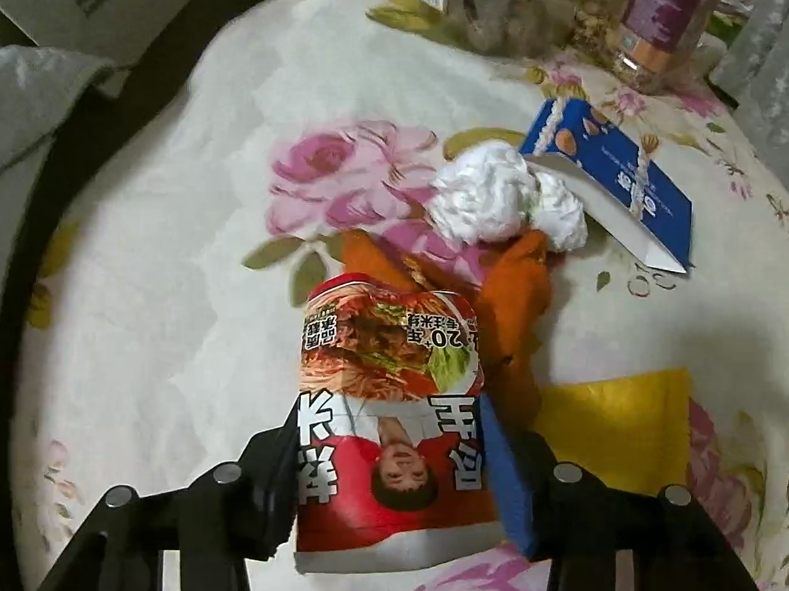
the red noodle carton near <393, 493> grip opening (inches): 2.0
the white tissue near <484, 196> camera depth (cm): 14.5
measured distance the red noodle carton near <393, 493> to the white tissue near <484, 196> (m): 0.112
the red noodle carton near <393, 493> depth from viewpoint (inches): 3.3
